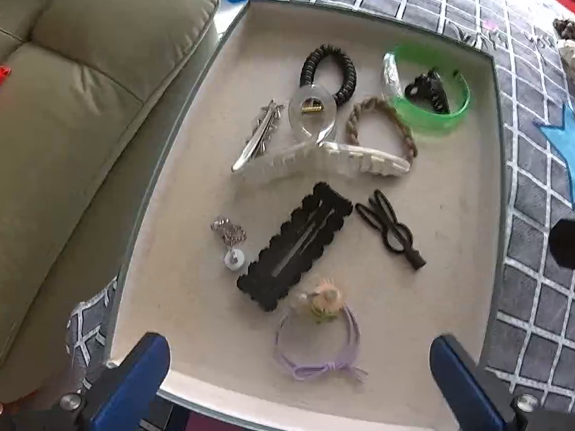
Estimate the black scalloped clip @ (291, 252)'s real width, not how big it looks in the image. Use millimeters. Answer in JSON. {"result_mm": 27}
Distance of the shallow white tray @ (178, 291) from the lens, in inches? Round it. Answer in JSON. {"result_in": 7}
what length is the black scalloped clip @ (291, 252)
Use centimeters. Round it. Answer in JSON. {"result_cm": 8}
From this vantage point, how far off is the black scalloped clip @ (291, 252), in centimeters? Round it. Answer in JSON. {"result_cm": 19}
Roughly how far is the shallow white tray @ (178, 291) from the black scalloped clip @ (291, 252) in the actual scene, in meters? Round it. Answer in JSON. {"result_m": 0.08}
